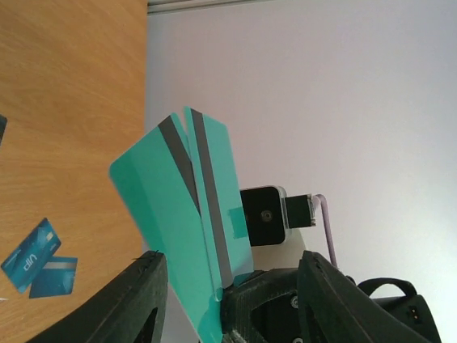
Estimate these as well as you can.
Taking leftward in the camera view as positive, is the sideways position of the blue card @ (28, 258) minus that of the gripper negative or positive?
Positive.

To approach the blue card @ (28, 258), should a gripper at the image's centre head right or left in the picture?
Left.

